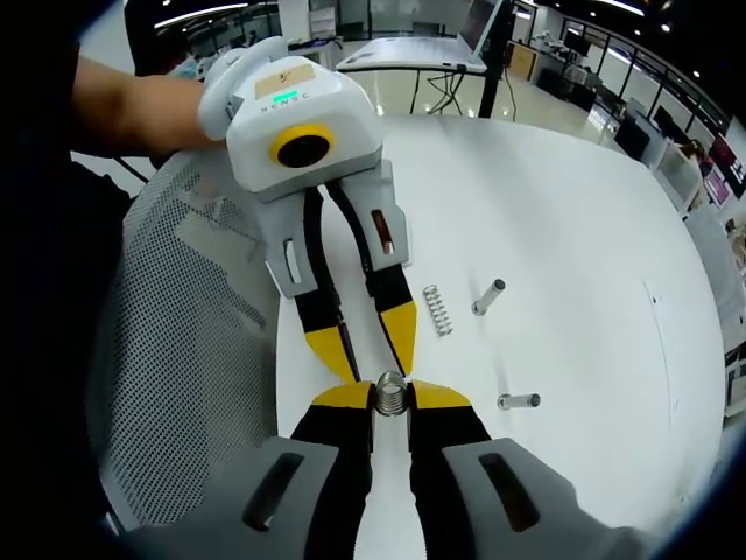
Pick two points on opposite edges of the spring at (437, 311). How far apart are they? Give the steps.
True size ≈ 5.2 cm
Edge pixels: (429, 286), (446, 334)
Apparent size = √((446 - 429)² + (334 - 286)²) = 51 px
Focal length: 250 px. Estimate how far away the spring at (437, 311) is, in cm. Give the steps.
Distance from the camera = focal length × true size / apparent size = 250 × 5.2 / 51 = 25.5 cm
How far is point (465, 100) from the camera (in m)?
1.932
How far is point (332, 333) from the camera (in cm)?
13.6
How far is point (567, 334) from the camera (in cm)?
22.3
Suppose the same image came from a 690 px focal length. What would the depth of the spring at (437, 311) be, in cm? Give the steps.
Distance from the camera = focal length × true size / apparent size = 690 × 5.2 / 51 = 70.4 cm
